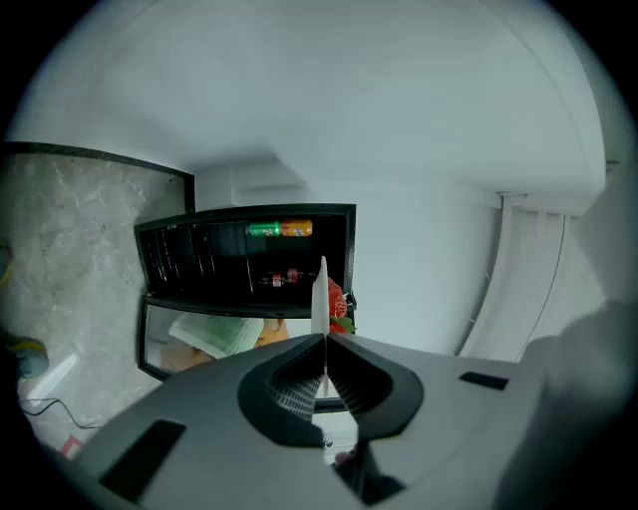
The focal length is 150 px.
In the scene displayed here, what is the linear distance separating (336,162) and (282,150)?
321 mm

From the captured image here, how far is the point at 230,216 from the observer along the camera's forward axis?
44.5 cm

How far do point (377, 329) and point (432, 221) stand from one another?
94.8cm

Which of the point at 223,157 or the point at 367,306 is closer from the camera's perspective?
the point at 223,157

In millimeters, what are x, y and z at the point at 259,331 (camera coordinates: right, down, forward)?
(-308, 384, 691)

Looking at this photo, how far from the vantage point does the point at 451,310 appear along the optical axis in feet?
3.774

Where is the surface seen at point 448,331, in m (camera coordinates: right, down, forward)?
(1.373, 0.809, 1.228)

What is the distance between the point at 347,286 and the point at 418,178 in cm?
90.3

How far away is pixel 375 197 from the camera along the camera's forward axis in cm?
88.3

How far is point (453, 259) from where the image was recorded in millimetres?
1015

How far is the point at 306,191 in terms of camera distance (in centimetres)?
86.1

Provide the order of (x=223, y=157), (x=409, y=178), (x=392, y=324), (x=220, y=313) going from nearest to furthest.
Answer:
(x=220, y=313) → (x=223, y=157) → (x=409, y=178) → (x=392, y=324)

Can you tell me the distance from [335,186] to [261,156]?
0.458 m

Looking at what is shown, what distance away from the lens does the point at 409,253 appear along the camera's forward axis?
98.5 cm

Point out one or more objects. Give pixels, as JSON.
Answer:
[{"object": "plate", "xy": [321, 290]}, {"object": "strawberries", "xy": [336, 303]}]

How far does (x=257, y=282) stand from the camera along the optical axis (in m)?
0.598

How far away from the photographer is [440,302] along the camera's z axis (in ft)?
3.642

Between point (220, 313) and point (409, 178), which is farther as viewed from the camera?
point (409, 178)
